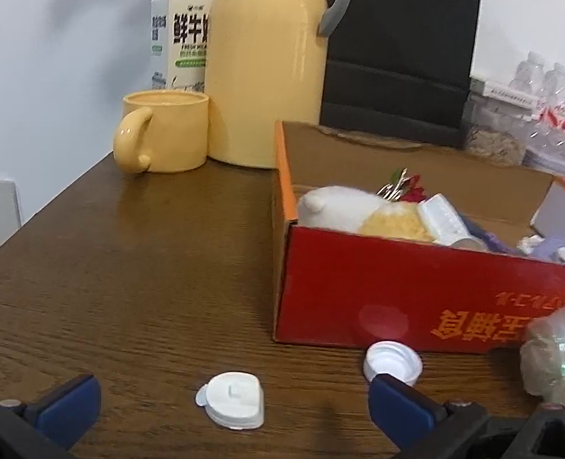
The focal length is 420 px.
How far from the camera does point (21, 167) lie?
756mm

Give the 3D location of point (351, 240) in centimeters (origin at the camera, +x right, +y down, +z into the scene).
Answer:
(3.1, 0.5, 18.8)

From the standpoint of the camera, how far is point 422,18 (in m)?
0.522

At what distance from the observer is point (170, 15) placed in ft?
1.532

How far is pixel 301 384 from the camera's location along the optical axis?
198mm

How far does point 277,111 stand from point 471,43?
0.322 metres

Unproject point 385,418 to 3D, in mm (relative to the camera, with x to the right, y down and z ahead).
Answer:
(35, 60, 124)

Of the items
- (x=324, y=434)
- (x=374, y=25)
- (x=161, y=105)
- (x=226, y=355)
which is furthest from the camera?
(x=374, y=25)

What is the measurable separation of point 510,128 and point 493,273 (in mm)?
474

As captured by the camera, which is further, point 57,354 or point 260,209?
point 260,209

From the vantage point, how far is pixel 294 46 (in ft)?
1.385

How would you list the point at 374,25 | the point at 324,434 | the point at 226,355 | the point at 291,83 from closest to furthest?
the point at 324,434 → the point at 226,355 → the point at 291,83 → the point at 374,25

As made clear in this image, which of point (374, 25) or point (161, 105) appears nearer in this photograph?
point (161, 105)

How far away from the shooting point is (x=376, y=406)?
130mm

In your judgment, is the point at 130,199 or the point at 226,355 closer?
the point at 226,355

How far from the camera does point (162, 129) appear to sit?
1.352ft

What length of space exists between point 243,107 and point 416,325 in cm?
31.5

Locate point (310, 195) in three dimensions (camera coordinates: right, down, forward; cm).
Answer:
(1.9, -2.3, 29.1)

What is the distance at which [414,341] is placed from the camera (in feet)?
0.727

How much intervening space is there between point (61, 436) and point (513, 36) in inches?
32.14

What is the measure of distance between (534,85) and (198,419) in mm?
752

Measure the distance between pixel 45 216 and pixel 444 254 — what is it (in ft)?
1.019

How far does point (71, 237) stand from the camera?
29.7 cm
